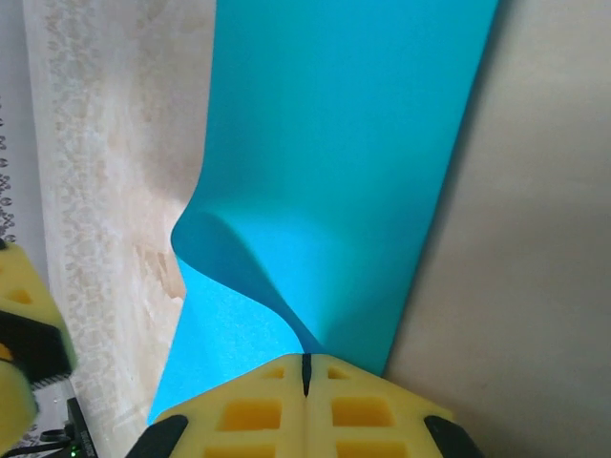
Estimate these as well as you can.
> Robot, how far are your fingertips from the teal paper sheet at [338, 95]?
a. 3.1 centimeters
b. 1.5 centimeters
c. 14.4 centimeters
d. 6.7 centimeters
d
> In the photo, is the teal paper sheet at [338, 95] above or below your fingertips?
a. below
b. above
b
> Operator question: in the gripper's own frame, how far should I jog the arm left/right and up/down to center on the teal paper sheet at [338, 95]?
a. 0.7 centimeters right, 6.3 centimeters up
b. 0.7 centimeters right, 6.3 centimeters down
a
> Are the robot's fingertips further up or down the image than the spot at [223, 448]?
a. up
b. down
a
